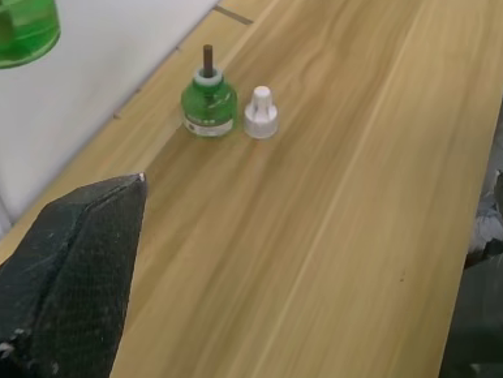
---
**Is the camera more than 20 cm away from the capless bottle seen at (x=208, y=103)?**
yes

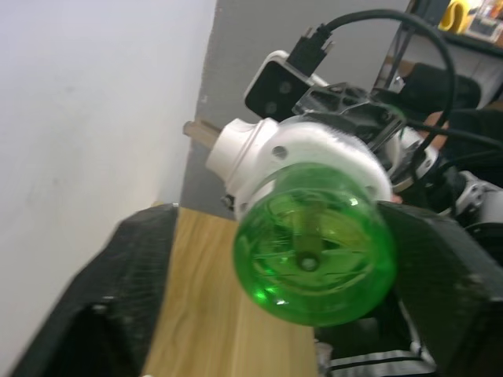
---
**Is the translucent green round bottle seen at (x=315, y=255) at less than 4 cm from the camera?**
no

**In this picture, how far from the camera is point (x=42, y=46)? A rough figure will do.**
21 cm

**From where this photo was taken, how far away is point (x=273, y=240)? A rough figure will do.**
9 cm

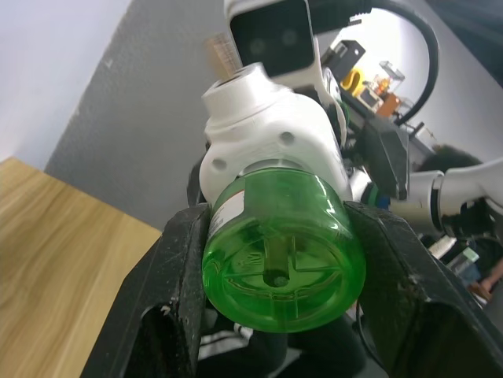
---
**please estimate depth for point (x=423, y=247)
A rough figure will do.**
7 cm

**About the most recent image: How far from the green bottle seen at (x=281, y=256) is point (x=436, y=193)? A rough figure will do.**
27 cm

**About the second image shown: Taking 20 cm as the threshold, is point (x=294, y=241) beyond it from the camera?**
no

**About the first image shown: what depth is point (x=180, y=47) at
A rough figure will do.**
48 cm

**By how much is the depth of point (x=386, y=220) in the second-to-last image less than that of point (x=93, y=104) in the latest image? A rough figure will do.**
58 cm

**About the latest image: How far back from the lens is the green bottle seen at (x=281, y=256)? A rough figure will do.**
8 cm

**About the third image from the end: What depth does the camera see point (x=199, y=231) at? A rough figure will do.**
37 cm

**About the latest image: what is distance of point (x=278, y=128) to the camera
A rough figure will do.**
11 cm

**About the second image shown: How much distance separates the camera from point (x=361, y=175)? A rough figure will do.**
11 cm

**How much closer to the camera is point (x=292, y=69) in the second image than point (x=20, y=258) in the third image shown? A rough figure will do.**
16 cm

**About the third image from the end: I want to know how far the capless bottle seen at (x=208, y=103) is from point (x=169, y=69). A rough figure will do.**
10 cm

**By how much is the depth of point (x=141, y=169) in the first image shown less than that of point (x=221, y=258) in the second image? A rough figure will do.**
12 cm

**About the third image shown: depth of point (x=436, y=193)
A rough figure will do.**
29 cm

